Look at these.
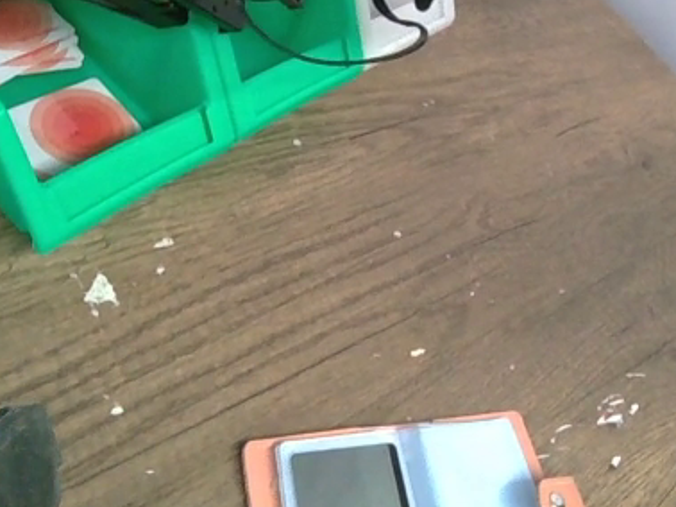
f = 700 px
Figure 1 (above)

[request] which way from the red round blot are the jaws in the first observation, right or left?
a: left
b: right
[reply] b: right
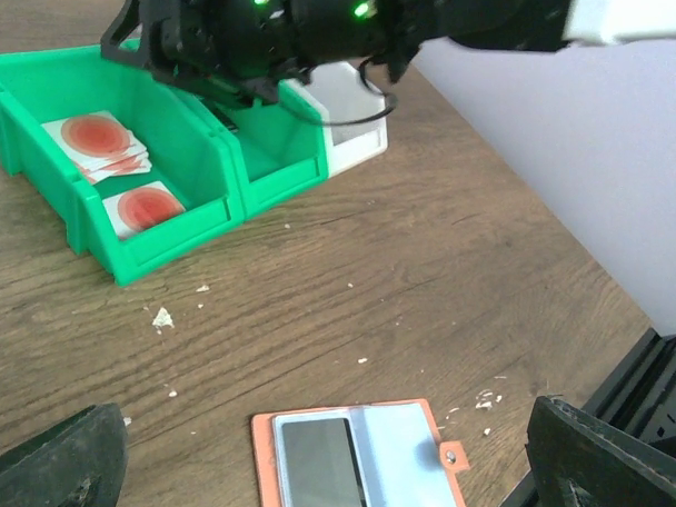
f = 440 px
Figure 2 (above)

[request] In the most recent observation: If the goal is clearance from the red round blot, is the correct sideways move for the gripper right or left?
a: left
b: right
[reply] b: right
